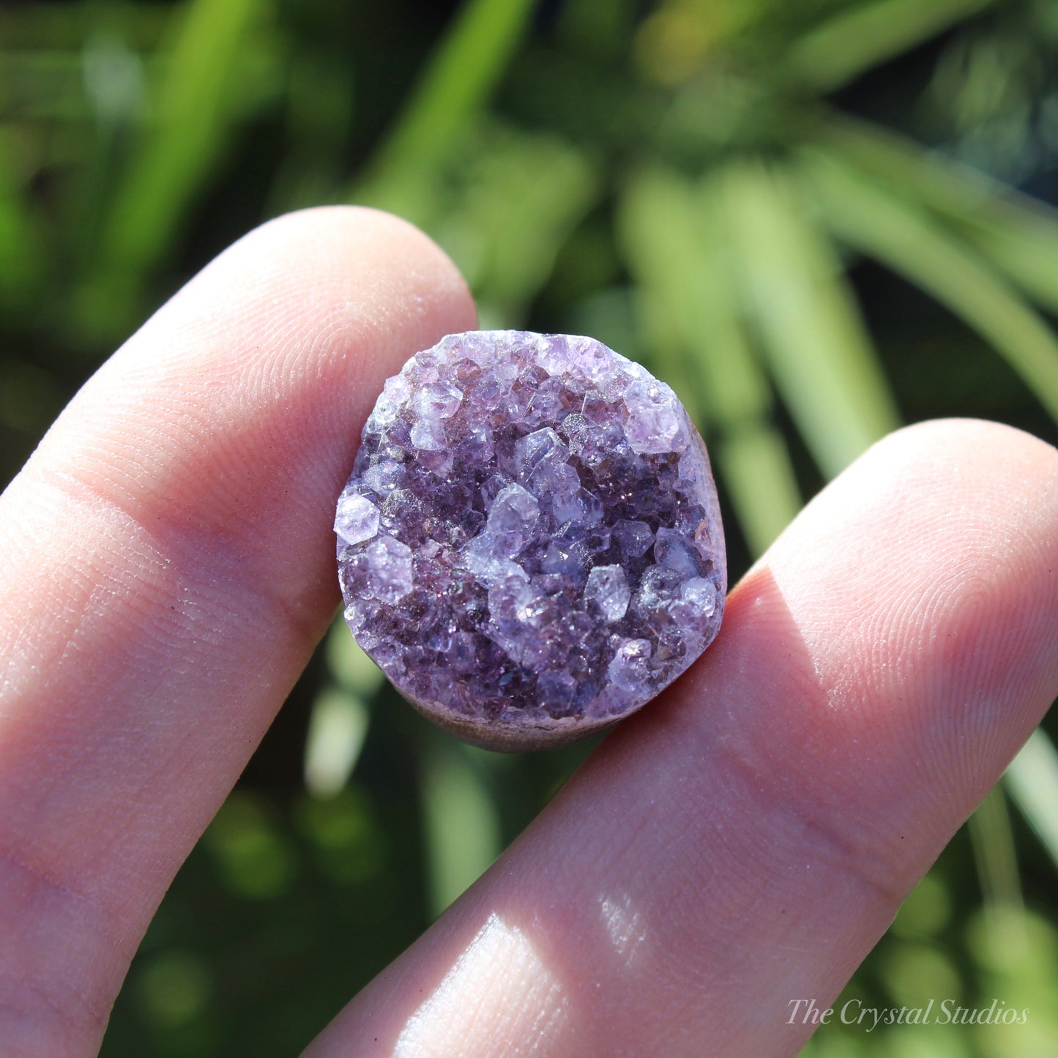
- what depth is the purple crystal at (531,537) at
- 9.8 cm
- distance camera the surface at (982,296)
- 12.8 cm
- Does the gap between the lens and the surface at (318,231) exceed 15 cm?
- no
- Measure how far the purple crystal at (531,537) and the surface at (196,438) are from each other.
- 2.2 cm
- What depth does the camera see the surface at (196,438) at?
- 10.1 cm
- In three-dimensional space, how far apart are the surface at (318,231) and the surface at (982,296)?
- 5.2 cm
